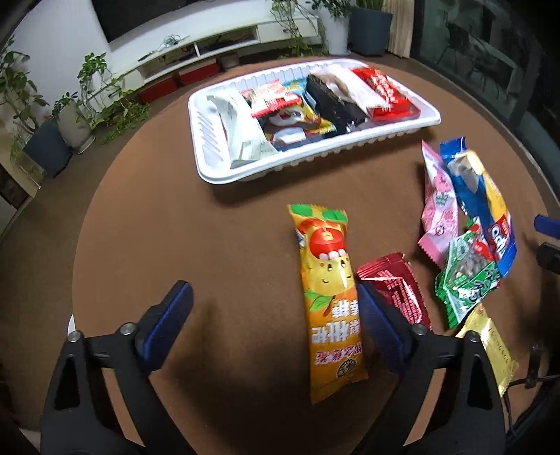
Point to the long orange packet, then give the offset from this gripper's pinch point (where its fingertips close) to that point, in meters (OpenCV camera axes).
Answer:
(329,298), offset (0.030, 0.004, -0.024)

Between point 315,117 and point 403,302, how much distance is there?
0.164m

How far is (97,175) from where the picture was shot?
107.2cm

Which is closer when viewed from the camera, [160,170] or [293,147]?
[293,147]

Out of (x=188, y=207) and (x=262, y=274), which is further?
(x=188, y=207)

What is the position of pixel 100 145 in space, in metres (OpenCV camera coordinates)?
(-1.429, -0.648, 1.270)

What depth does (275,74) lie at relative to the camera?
10.02 inches

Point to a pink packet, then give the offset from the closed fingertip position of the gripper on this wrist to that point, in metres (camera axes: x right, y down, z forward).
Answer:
(439, 203), offset (0.130, -0.051, 0.002)

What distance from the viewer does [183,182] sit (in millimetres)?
200

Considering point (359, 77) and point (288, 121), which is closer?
point (288, 121)

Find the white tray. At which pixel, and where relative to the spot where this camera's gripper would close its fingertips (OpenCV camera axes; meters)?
[209,168], offset (-0.049, -0.078, 0.029)

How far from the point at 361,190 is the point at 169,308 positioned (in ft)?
0.528

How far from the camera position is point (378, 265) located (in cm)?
12.6

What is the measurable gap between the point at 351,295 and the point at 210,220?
4.83 inches

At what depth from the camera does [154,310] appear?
0.082 m

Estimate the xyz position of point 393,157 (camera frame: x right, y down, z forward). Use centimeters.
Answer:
(11.8, -6.6, 18.3)

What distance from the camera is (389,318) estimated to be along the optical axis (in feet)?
0.244

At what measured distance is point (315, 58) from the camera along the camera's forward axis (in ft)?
1.118

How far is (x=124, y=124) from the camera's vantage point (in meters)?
1.283

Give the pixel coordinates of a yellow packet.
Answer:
(490, 346)

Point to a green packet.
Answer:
(465, 280)

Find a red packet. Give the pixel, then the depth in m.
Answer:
[395, 284], 0.114 m

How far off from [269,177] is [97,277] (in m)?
0.201
